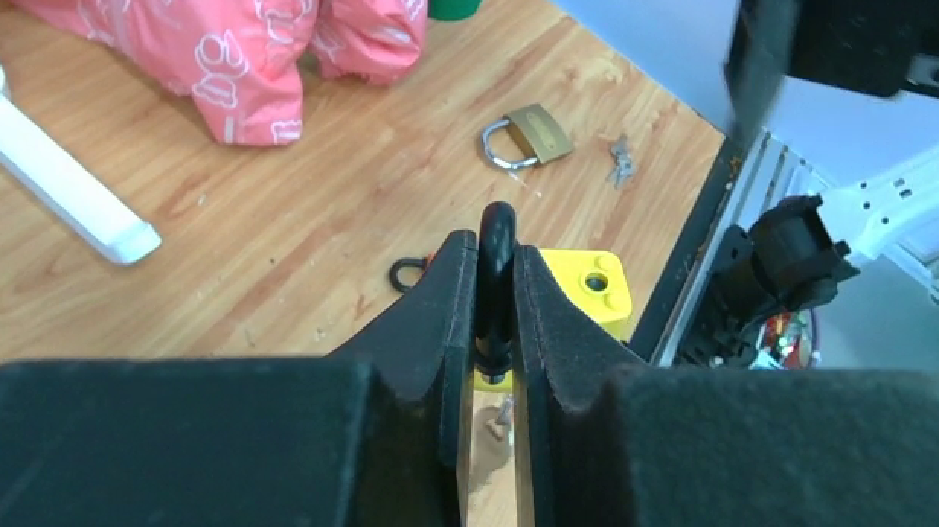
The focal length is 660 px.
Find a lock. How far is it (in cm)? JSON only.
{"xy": [532, 128], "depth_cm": 68.5}
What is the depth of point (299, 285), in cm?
50.2
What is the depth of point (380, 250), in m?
0.549
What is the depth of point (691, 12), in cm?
84.6
